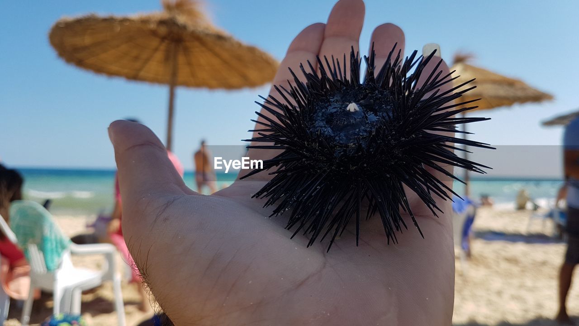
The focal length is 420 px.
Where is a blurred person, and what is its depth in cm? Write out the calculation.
Pixel: (119, 232)
Edges: (140, 122), (140, 309)
Span in the image = 309 − 122 = 187 px
Physical span ≈ 147.6 cm
Depth = focal length × physical span ÷ span in the image = 420 × 147.6 ÷ 187 = 331.5 cm
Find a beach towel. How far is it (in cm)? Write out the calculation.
Pixel: (38, 232)
Edges: (13, 201), (60, 260)
Span in the image = √((60 − 13)² + (260 − 201)²) = 75 px
Physical span ≈ 51.0 cm
Depth = focal length × physical span ÷ span in the image = 420 × 51.0 ÷ 75 = 285.6 cm
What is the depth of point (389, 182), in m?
1.487
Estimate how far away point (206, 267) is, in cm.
133.5
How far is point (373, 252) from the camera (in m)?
1.481
